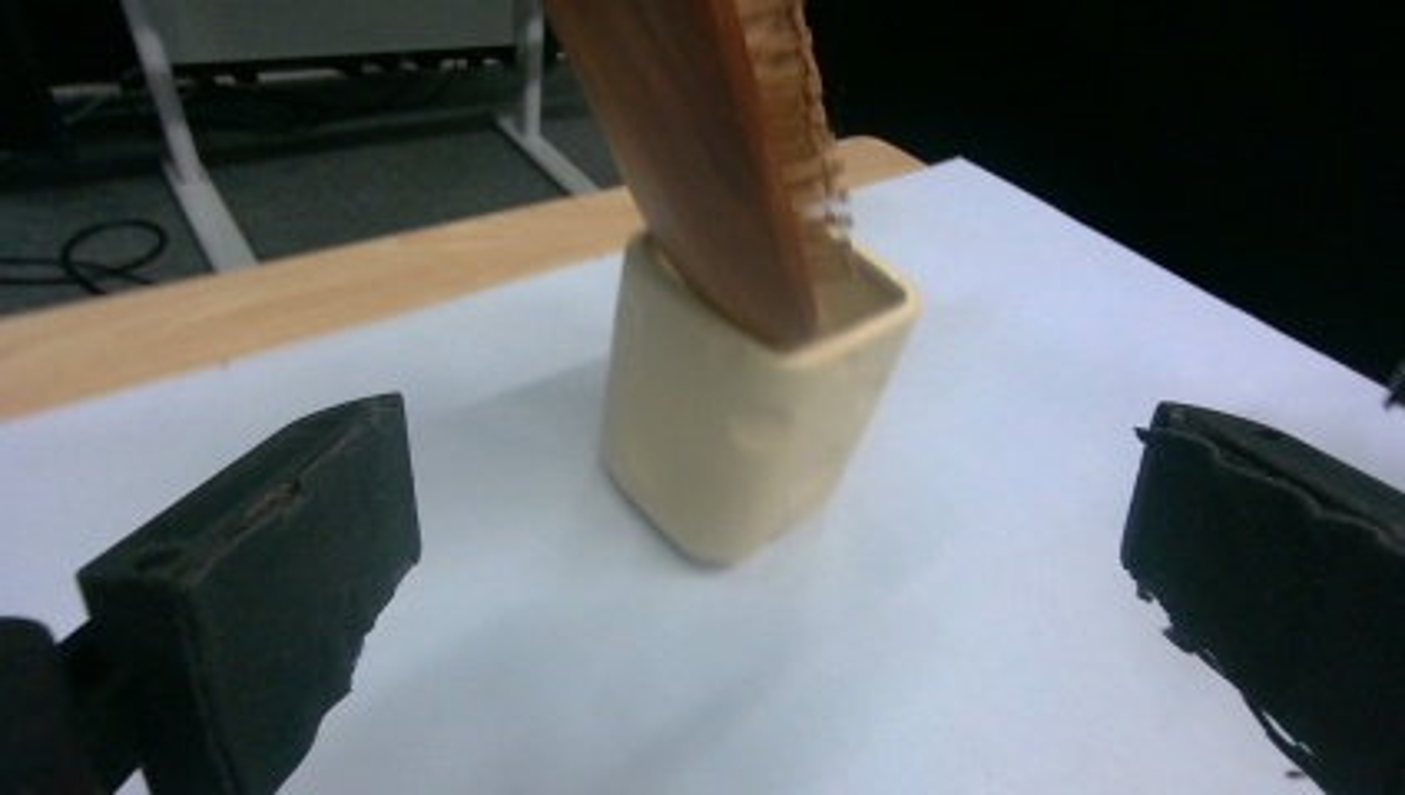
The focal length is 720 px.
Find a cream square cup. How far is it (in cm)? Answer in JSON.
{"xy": [740, 415], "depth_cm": 22.4}
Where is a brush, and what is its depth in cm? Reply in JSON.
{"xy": [694, 67], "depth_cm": 13.9}
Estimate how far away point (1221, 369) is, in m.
0.467
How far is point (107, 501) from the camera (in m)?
0.256
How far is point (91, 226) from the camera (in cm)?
129.7
